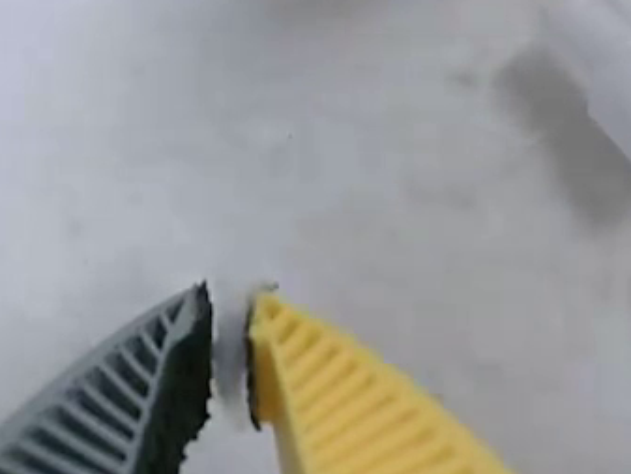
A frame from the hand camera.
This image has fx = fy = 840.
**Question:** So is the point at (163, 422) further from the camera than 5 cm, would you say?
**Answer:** yes

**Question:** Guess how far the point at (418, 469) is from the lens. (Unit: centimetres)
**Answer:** roughly 9.9 cm

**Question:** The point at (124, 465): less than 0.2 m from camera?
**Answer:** yes

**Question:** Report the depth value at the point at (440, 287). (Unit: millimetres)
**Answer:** roughly 184 mm

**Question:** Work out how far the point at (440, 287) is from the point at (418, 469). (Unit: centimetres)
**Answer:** roughly 8.7 cm

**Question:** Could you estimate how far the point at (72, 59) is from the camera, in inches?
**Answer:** roughly 8.6 in

